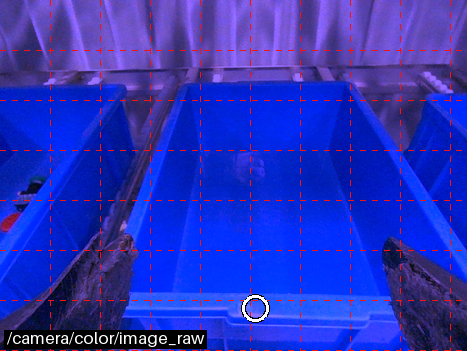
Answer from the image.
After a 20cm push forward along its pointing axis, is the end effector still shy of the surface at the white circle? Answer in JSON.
{"value": false}
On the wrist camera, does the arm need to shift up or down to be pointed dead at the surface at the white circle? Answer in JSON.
{"value": "down"}
